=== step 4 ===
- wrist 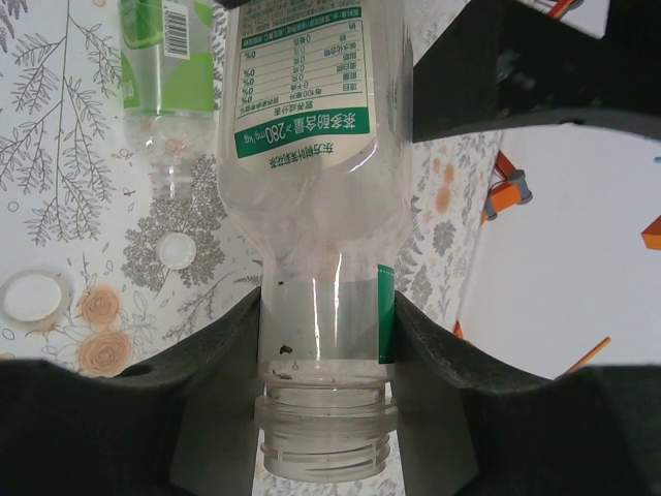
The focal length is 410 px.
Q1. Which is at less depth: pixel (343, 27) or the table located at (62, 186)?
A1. Between pixel (343, 27) and the table located at (62, 186), the one more in the foreground is pixel (343, 27).

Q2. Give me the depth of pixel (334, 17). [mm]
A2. In this image, the depth of pixel (334, 17) is roughly 114 mm.

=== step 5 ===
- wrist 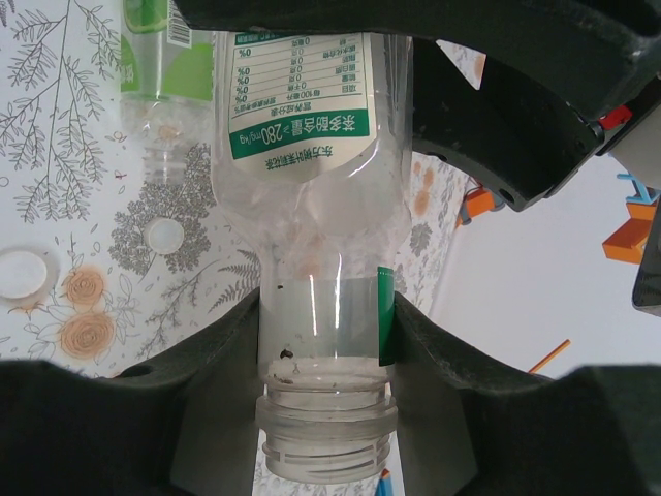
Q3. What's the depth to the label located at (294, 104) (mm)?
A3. Seen from the camera, the label located at (294, 104) lies at a depth of 109 mm.

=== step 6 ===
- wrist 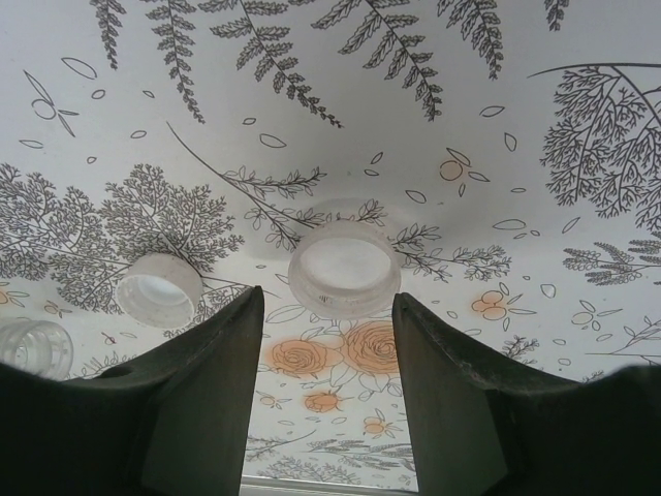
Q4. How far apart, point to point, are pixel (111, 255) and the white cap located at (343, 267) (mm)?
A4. Taking depth into account, pixel (111, 255) and the white cap located at (343, 267) are 94 mm apart.

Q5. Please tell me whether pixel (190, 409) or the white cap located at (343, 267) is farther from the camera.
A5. Seen from the camera, of pixel (190, 409) and the white cap located at (343, 267) the further one is the white cap located at (343, 267).

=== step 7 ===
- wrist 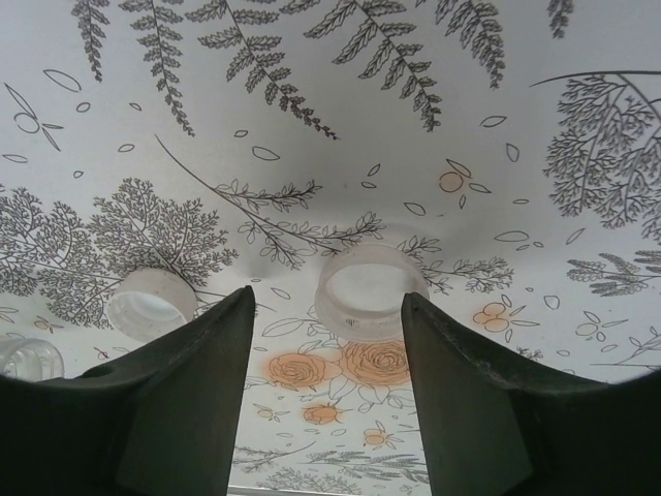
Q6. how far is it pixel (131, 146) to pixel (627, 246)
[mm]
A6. The vector from pixel (131, 146) to pixel (627, 246) has a length of 168 mm.

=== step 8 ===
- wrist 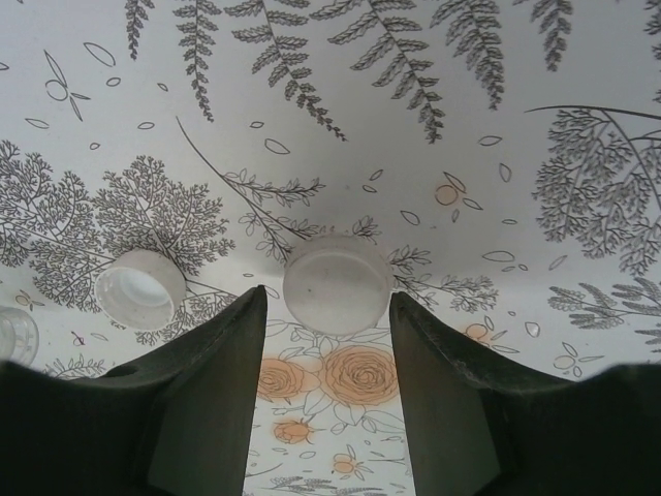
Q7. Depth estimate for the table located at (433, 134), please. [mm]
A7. The estimated depth of the table located at (433, 134) from the camera is 127 mm.

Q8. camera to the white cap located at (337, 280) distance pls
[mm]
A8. Judging by eye, the white cap located at (337, 280) is 142 mm from the camera.

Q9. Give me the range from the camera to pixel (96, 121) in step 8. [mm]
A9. Seen from the camera, pixel (96, 121) in step 8 lies at a depth of 134 mm.

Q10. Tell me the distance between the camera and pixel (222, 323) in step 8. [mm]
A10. Looking through the camera, pixel (222, 323) in step 8 is about 106 mm away.

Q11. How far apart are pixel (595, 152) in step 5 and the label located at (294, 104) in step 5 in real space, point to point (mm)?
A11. Pixel (595, 152) in step 5 and the label located at (294, 104) in step 5 sit about 91 mm from each other.

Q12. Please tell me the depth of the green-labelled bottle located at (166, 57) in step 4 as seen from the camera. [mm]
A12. The scene depth at the green-labelled bottle located at (166, 57) in step 4 is 269 mm.

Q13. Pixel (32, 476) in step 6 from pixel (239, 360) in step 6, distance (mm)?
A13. The 3D distance between pixel (32, 476) in step 6 and pixel (239, 360) in step 6 comes to 68 mm.

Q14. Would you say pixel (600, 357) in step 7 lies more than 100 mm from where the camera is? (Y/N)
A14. Y

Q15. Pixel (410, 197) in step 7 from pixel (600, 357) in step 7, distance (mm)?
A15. Measured in 3D, the distance from pixel (410, 197) in step 7 to pixel (600, 357) in step 7 is 120 mm.

